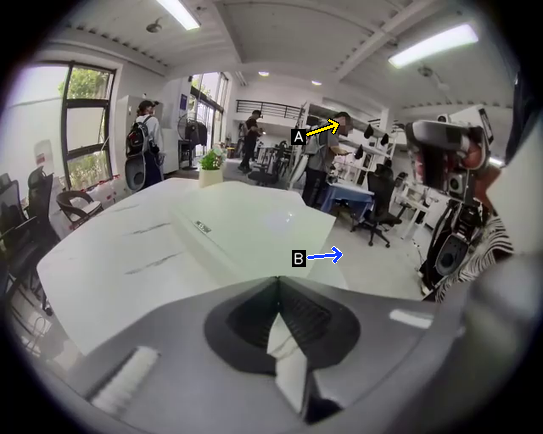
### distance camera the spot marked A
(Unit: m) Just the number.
1.30

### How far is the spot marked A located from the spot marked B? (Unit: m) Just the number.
1.62

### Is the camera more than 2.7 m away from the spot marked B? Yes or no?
no

